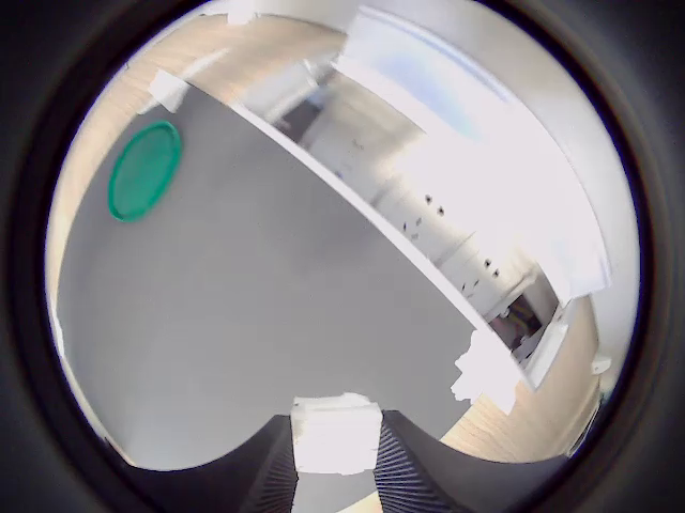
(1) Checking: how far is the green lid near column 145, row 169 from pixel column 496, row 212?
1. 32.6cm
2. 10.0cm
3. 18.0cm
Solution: 1. 32.6cm
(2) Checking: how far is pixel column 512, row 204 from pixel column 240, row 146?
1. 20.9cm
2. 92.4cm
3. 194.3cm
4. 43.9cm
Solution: 1. 20.9cm
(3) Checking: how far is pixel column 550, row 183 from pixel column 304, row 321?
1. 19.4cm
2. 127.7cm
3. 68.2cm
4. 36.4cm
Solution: 1. 19.4cm
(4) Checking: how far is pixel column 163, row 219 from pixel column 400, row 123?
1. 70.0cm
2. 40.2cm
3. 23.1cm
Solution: 3. 23.1cm
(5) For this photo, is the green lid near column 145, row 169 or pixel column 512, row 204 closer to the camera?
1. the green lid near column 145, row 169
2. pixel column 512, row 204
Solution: 1. the green lid near column 145, row 169
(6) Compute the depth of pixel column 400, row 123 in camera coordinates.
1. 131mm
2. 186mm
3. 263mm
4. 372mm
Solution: 3. 263mm
